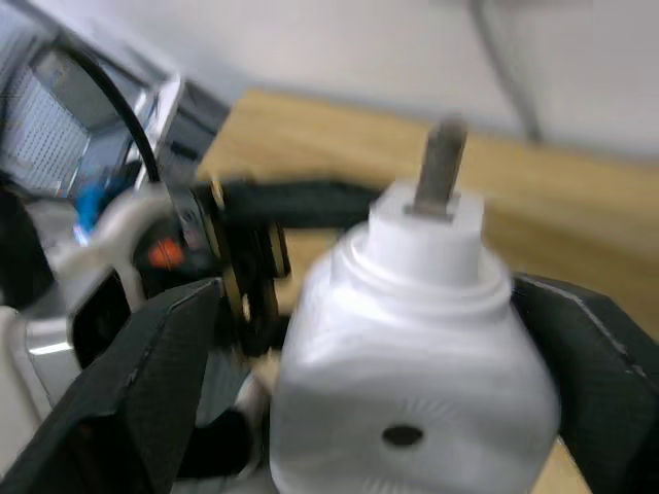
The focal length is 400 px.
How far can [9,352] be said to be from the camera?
0.310 feet

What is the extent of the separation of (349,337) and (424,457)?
0.101 ft

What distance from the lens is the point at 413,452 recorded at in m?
0.08

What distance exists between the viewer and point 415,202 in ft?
0.26

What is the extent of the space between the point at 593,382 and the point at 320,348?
1.86 inches

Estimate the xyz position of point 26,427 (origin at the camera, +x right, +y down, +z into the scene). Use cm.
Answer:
(-7.4, 4.3, 9.5)

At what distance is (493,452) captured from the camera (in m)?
0.08

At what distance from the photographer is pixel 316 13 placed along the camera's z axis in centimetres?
34.0

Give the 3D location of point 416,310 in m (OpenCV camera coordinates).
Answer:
(0.015, 0.011, 0.072)

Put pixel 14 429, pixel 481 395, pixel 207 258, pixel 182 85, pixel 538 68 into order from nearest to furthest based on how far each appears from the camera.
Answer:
pixel 481 395
pixel 14 429
pixel 207 258
pixel 538 68
pixel 182 85

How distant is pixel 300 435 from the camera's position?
0.262 feet

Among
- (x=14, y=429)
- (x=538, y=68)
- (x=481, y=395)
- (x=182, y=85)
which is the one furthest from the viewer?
(x=182, y=85)

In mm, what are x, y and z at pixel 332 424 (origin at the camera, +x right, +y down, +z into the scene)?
(0, 34, 78)

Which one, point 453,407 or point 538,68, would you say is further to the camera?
point 538,68

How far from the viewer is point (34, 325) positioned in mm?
96

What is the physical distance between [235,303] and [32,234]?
70mm

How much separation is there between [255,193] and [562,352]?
106 mm

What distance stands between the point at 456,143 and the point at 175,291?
6.9 centimetres

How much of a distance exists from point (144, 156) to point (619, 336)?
181 millimetres

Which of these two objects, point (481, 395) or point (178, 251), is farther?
point (178, 251)

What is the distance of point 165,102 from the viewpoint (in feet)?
2.94

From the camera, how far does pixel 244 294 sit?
0.16 meters

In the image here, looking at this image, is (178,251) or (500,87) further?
(500,87)
